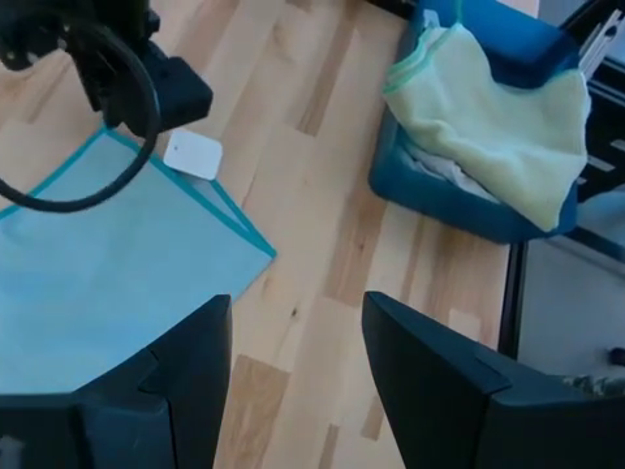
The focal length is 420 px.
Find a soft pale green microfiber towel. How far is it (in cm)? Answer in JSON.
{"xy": [505, 129], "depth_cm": 44.2}
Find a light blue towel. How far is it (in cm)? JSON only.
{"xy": [60, 288], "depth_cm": 33.2}
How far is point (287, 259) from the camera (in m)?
0.381
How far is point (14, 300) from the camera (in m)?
0.322
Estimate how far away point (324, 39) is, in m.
0.476
